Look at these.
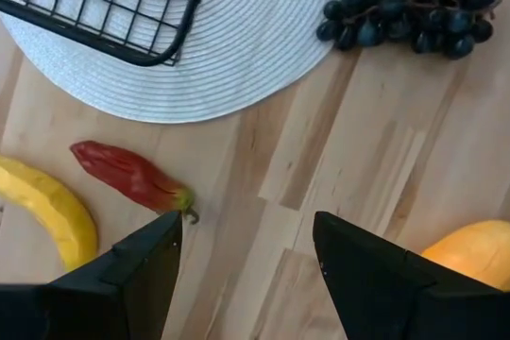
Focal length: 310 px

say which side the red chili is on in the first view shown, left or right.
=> Left.
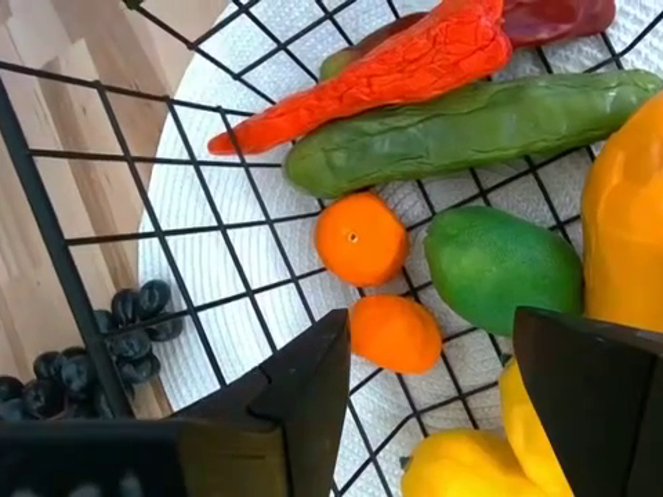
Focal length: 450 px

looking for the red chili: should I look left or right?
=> Right.
